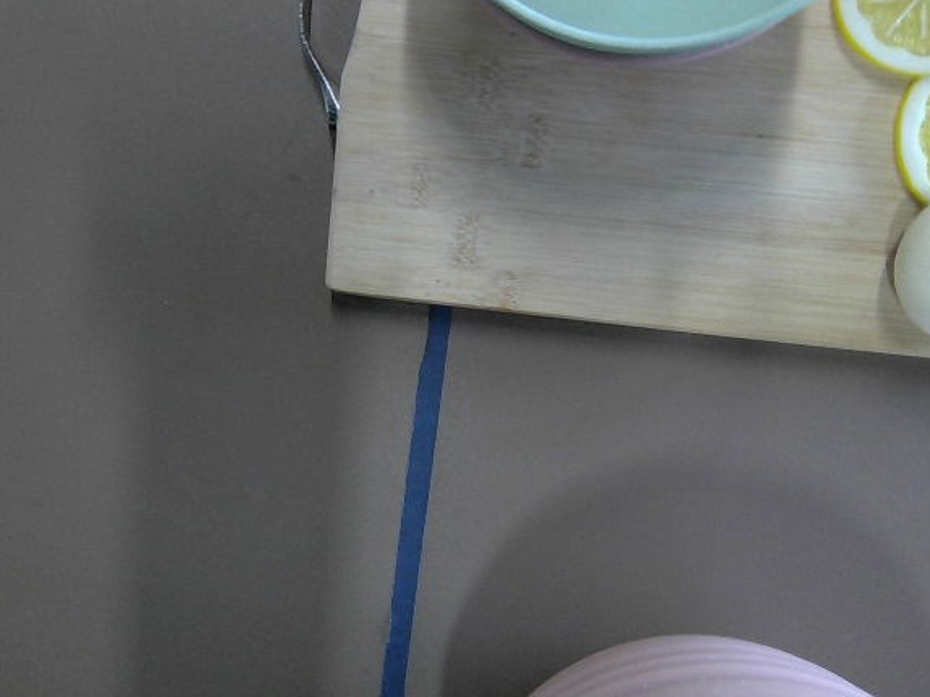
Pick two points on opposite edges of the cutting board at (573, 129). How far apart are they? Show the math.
Physical size ≈ 20.0 cm
Edges: (341, 103), (894, 165)
Size in pixels = √((894 − 341)² + (165 − 103)²) = 556 px
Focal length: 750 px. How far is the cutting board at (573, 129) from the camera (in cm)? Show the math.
Distance from the camera = focal length × physical size ÷ size in pixels = 750 × 20.0 ÷ 556 = 27.0 cm
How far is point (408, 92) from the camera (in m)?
0.271
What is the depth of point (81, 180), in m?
0.294
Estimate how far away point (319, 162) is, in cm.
28.9
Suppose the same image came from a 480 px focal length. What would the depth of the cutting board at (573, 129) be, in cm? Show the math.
Distance from the camera = focal length × physical size ÷ size in pixels = 480 × 20.0 ÷ 556 = 17.3 cm
